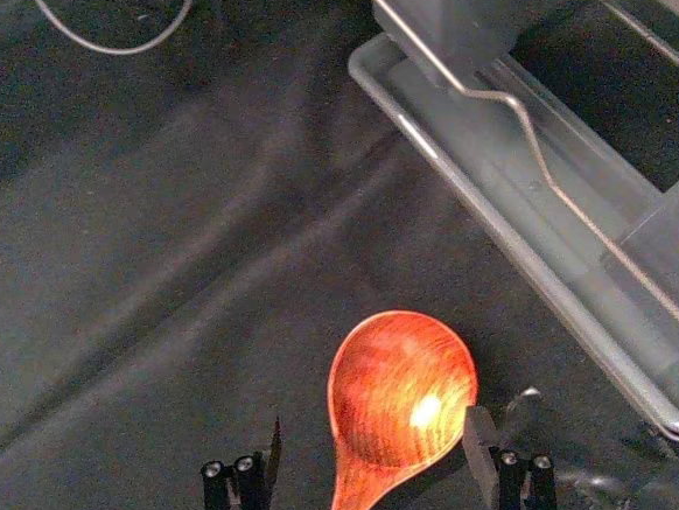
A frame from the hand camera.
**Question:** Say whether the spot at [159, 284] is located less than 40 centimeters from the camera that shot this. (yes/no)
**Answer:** Yes.

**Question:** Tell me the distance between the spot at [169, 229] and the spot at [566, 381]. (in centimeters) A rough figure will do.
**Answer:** 22 centimeters.

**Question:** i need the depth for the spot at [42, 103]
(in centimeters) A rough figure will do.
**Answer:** 30 centimeters.

